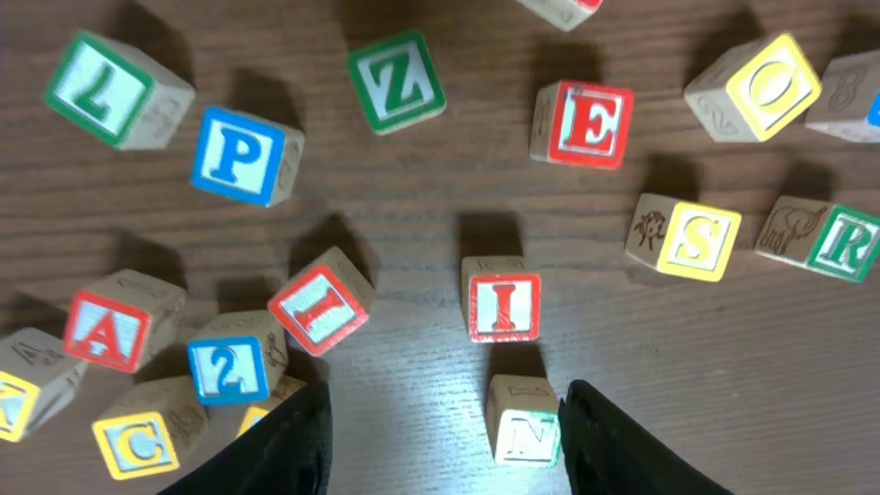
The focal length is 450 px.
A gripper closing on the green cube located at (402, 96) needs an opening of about 3 cm.
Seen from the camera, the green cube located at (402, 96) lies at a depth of 16 cm.
